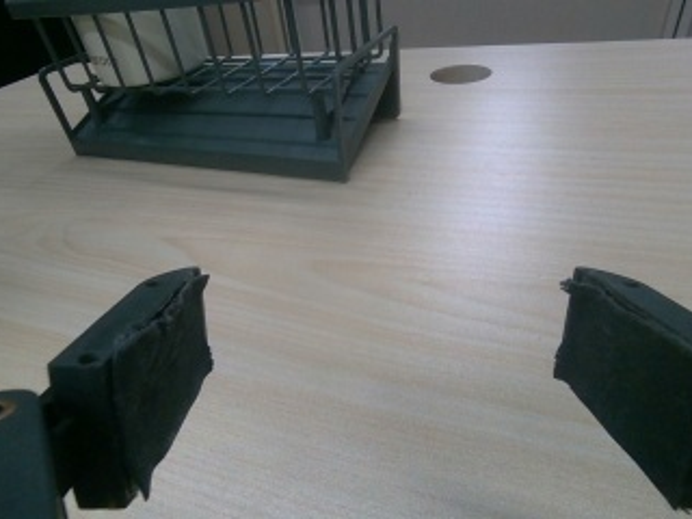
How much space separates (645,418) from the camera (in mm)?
76

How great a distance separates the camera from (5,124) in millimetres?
439

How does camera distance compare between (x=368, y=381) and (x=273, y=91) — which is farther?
(x=273, y=91)

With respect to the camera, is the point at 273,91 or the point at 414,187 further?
the point at 273,91

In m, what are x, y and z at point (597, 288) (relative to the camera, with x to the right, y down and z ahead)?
(0.046, 0.005, 0.086)

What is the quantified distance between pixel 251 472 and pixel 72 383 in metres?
0.088

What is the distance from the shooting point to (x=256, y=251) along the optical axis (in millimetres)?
224

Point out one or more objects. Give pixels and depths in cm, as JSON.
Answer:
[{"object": "rack", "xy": [241, 111], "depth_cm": 30.4}]

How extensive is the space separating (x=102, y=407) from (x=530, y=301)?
155mm

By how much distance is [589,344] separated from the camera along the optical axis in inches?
3.47

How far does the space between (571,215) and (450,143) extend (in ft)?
0.324

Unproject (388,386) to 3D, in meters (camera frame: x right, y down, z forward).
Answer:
(0.014, 0.042, 0.156)

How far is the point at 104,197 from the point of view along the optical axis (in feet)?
0.947

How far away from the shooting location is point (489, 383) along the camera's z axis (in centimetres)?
15.2

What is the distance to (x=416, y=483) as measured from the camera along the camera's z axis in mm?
129

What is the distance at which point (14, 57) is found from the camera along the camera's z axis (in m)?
1.060

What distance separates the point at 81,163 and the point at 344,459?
30.7 centimetres

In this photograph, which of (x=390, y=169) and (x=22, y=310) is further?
(x=390, y=169)
